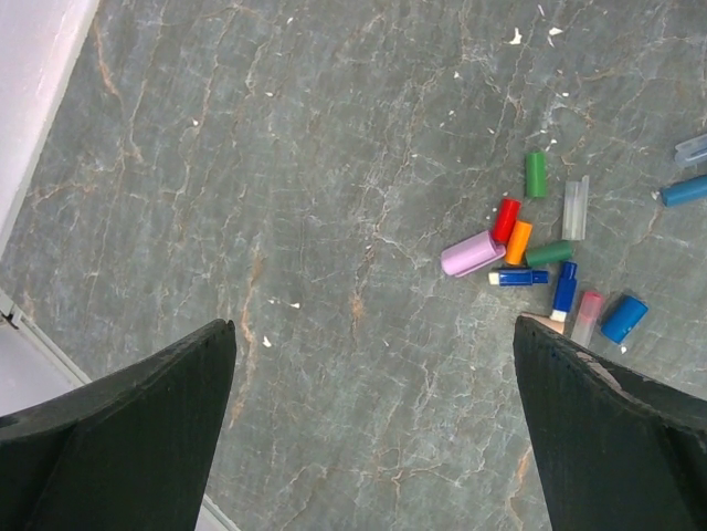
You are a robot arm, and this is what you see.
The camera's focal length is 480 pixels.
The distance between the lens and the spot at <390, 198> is 372 mm.
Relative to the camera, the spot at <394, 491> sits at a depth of 405 mm.
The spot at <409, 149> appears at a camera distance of 361 mm.
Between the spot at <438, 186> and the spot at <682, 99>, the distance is 166 mm.
